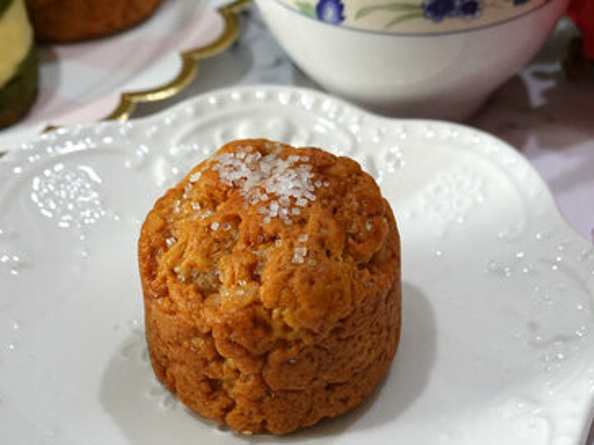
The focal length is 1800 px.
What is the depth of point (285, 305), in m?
0.460
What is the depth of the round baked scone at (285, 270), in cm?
48.9
